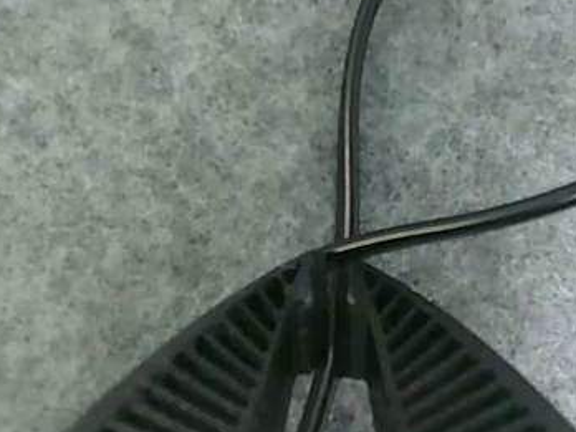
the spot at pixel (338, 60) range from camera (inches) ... 5.4
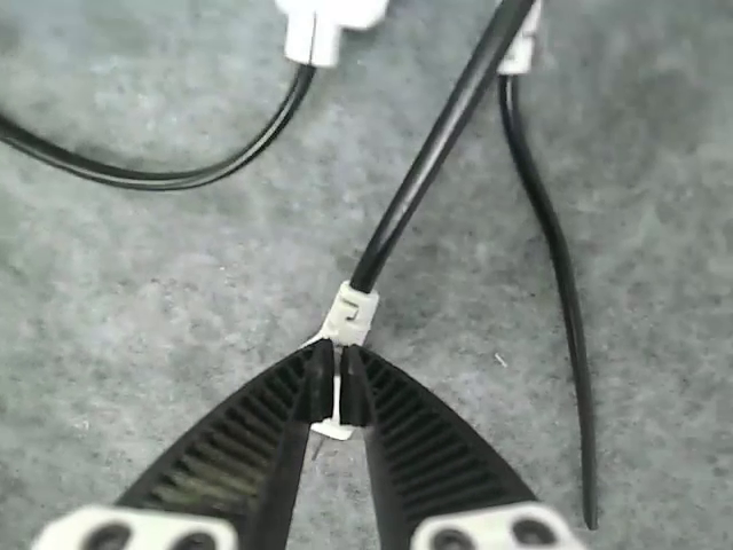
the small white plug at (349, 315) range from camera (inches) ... 4.8
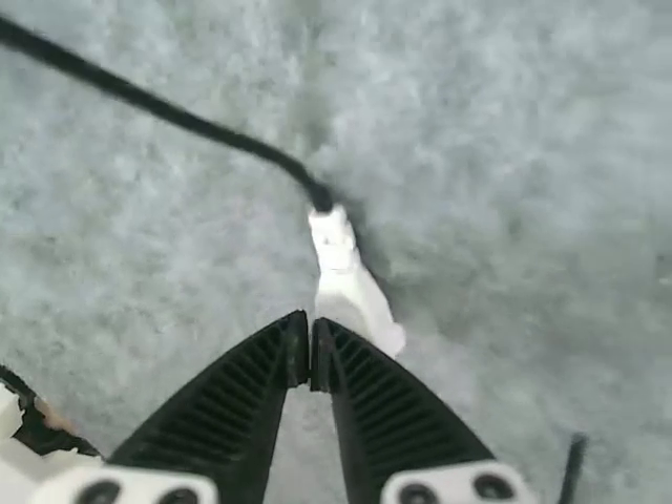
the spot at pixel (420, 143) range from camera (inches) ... 3.8
